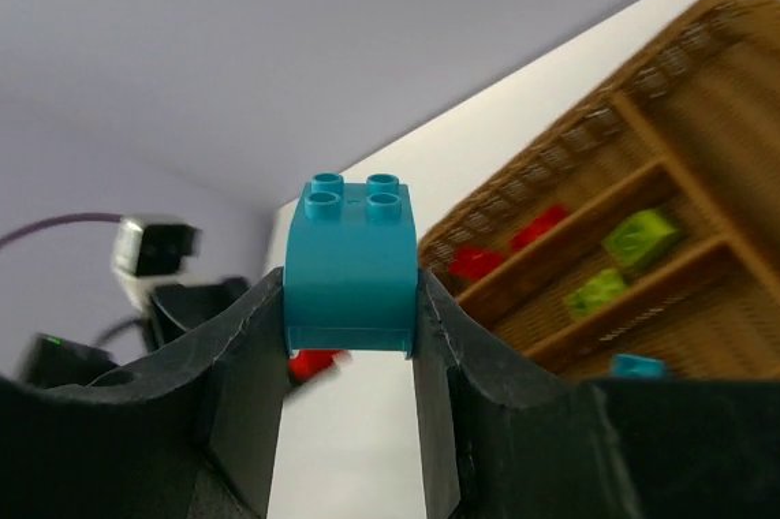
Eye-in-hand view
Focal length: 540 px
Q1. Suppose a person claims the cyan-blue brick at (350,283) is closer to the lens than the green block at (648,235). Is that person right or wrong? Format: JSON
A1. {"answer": "right"}

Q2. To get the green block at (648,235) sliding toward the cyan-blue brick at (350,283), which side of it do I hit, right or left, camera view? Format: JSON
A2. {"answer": "right"}

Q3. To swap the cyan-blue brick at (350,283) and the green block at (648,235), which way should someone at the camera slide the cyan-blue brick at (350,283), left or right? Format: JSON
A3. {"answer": "right"}

